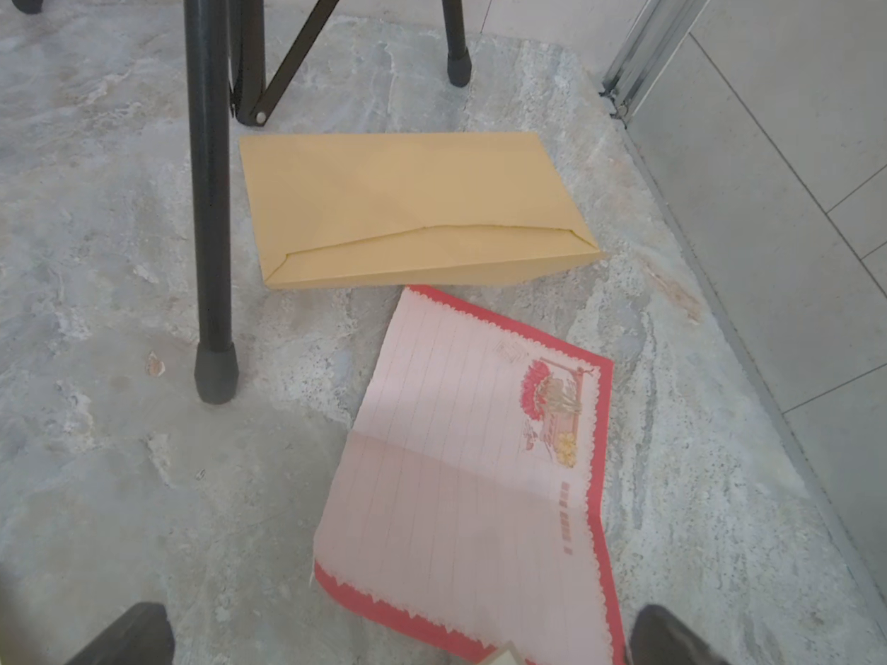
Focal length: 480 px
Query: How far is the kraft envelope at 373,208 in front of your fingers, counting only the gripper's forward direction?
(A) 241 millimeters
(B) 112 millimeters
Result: A
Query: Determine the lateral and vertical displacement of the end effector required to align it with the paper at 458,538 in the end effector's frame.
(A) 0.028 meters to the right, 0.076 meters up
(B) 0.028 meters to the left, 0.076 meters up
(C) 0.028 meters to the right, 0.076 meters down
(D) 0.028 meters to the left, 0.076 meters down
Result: C
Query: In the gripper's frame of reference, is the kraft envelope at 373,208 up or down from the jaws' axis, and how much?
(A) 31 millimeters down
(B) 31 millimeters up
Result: B
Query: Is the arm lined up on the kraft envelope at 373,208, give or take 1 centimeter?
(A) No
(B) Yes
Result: A
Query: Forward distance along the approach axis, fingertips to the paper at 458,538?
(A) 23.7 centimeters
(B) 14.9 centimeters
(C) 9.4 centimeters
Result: C
